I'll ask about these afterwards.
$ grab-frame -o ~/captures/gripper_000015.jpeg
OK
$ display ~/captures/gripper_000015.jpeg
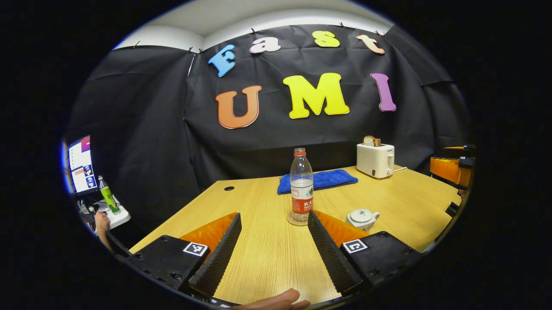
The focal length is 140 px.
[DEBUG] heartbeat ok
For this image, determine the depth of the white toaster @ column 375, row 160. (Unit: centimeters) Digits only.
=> 49.9
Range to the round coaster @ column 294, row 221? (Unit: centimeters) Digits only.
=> 32.4
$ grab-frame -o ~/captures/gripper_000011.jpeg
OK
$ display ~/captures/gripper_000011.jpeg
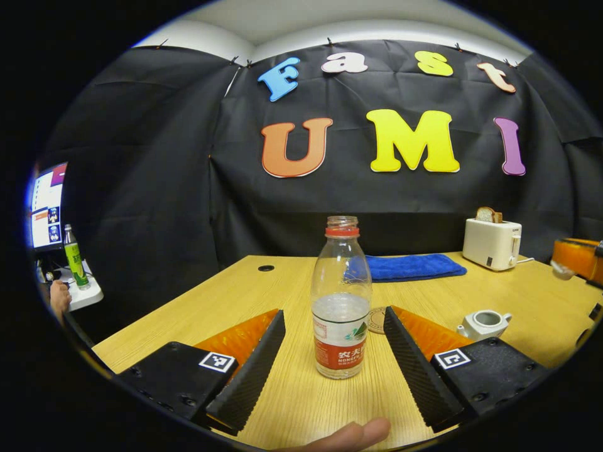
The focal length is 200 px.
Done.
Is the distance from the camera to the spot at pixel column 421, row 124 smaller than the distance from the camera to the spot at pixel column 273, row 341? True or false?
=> False
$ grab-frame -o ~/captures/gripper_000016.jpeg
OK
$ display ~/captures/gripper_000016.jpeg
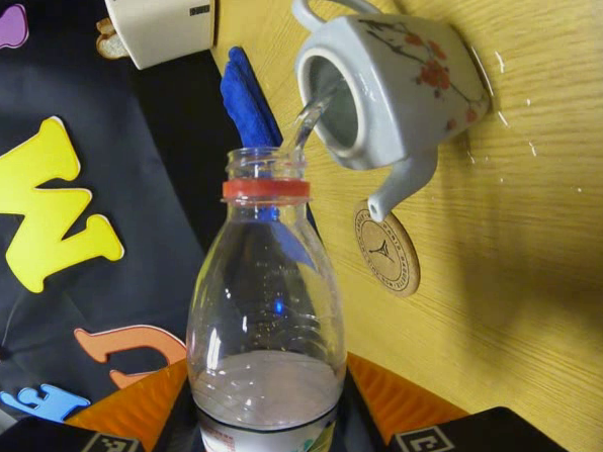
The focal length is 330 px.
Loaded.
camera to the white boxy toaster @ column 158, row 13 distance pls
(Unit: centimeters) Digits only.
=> 30.5
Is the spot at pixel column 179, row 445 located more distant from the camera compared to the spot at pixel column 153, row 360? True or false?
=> False
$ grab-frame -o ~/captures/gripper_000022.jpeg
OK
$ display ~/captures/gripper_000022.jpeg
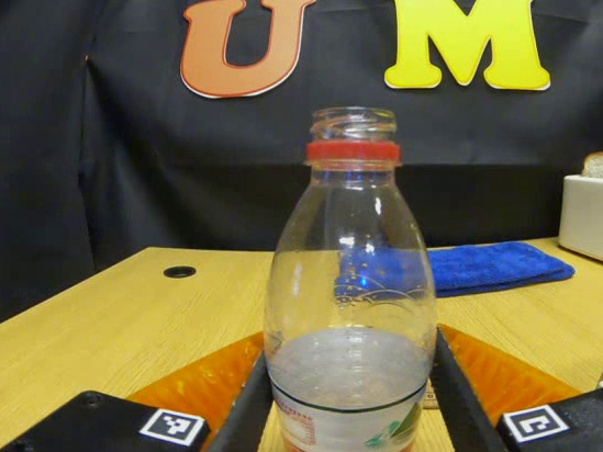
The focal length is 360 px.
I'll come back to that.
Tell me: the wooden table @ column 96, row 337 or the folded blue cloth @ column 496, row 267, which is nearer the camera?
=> wooden table
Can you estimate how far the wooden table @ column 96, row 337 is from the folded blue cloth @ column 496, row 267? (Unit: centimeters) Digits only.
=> 50.0
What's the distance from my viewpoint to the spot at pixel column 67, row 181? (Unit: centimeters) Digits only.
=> 62.7
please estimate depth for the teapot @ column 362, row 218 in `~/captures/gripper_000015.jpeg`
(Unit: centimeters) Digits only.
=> 20.5
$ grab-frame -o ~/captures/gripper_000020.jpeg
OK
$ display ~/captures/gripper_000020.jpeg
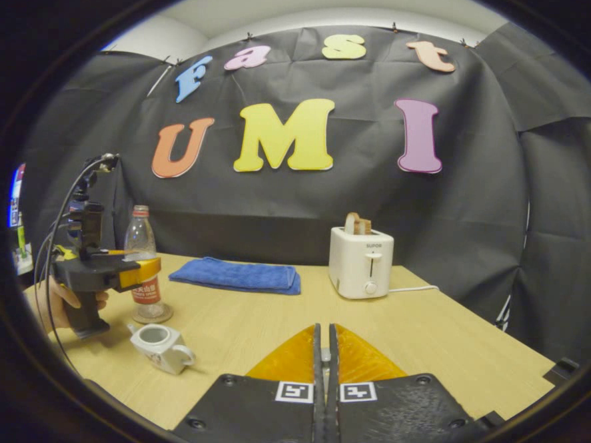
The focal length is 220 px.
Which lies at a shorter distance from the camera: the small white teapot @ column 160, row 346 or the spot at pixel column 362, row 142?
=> small white teapot @ column 160, row 346
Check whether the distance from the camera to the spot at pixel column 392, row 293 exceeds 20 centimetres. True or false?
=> True
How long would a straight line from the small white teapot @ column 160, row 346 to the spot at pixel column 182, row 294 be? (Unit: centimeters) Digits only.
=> 32.1
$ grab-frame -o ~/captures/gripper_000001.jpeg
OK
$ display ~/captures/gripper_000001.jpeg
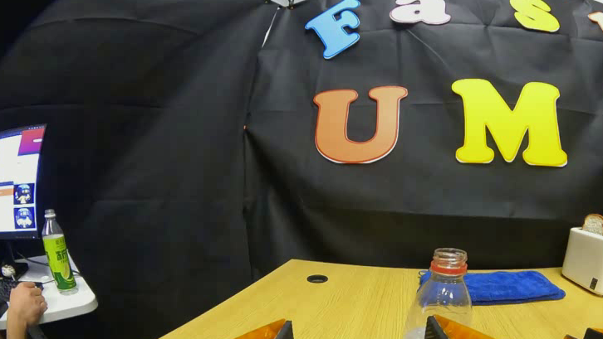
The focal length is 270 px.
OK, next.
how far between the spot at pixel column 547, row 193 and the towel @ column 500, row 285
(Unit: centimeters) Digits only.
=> 34.1
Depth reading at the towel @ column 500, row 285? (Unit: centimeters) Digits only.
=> 39.0
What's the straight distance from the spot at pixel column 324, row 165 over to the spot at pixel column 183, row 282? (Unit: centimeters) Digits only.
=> 59.5
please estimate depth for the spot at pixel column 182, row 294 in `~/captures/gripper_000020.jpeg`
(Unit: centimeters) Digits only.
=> 47.4
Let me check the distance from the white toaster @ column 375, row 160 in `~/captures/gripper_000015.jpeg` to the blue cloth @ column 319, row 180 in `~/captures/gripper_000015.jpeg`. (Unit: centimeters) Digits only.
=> 28.6
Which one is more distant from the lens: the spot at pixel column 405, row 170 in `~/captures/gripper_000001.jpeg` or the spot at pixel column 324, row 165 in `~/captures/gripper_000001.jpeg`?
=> spot at pixel column 324, row 165 in `~/captures/gripper_000001.jpeg`
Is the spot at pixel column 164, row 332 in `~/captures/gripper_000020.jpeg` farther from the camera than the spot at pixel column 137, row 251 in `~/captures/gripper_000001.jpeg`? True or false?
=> False
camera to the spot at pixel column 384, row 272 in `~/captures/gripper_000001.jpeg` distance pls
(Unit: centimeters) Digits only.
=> 61.8
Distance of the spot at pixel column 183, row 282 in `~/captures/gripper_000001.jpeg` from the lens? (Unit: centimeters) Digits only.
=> 67.1
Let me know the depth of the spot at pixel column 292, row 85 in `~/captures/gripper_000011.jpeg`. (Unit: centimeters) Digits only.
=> 73.1
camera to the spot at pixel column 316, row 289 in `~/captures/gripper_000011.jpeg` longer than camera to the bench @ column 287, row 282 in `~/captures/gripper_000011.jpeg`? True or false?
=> False
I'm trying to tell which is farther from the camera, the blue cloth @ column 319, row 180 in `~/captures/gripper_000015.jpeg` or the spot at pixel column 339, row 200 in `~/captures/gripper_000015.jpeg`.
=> blue cloth @ column 319, row 180 in `~/captures/gripper_000015.jpeg`
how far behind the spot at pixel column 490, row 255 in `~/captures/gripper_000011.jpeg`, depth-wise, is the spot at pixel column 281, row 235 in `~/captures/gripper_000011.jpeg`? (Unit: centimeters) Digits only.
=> 39.3
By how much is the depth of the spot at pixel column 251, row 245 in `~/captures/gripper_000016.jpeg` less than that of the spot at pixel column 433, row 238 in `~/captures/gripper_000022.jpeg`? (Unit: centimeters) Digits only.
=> 54.3
